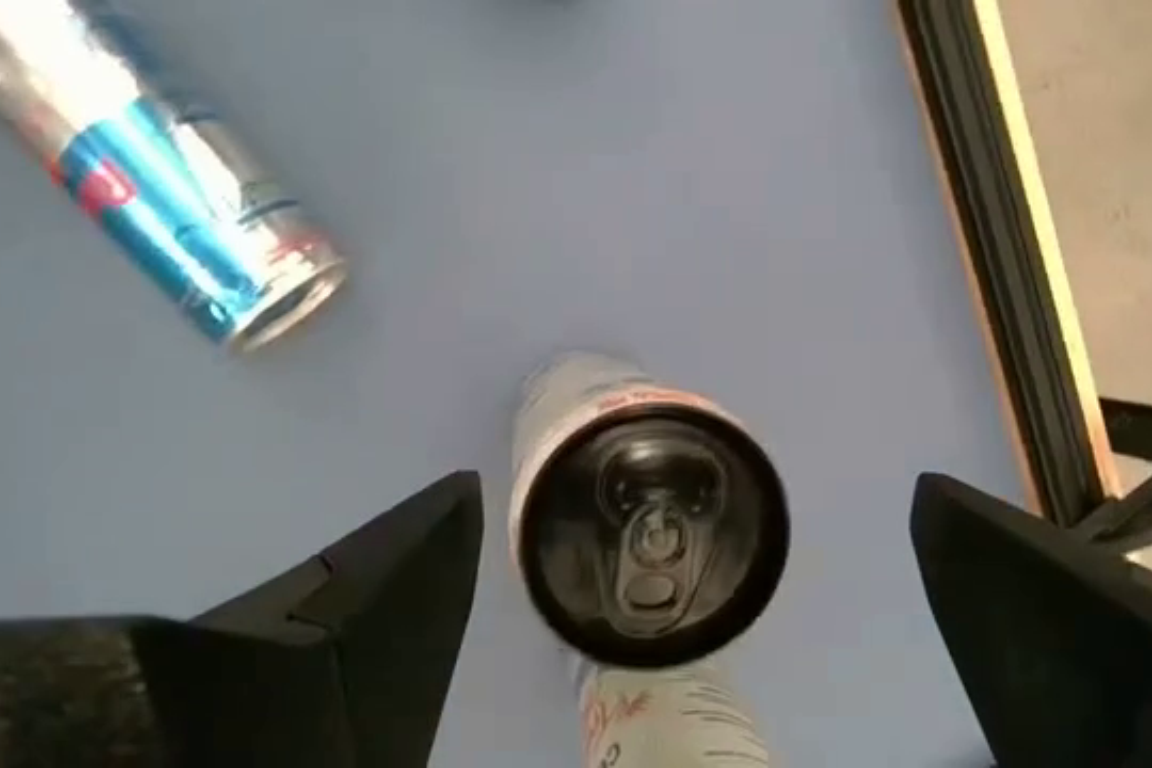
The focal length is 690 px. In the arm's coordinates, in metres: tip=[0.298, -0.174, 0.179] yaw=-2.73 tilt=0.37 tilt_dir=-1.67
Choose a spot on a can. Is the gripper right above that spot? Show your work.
Can: pixel (56, 60)
Where the gripper would land: (698, 495)
Gap right in the image ≈ -0.158 m
Gap up in the image ≈ 0.107 m
Image right, in the arm's axes = (cos(yaw), sin(yaw)) = (cos(-2.73), sin(-2.73)) = (-0.916, -0.400)
Image up, in the arm's axes = (-sin(yaw), cos(yaw)) = (0.400, -0.916)
Move = gap right × image right + gap up × image up = -0.158 × (-0.916, -0.400) + 0.107 × (0.400, -0.916) = (0.188, -0.035) m
Target = tip + move = (0.298, -0.174) + (0.188, -0.035) = (0.486, -0.209) m
Distance to move = √(0.188² + (-0.035)²) = 0.191 m
Lined up (within 0.02 m)? 0.191 ≥ 0.02, so no
